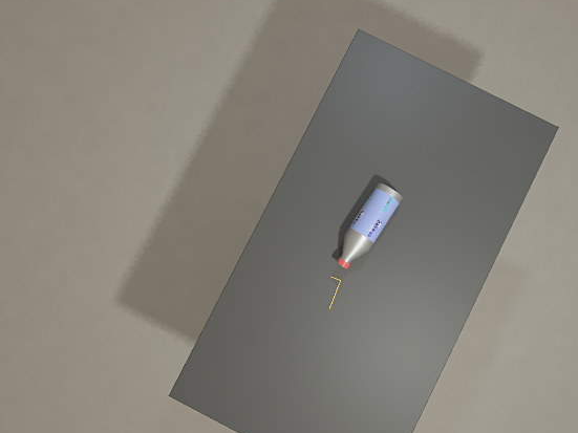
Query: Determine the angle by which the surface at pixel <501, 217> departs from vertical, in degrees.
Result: About 90 deg
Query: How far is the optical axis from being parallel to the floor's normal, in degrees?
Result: About 5 deg
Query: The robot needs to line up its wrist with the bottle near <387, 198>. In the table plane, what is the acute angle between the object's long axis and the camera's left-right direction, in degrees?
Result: About 56 deg
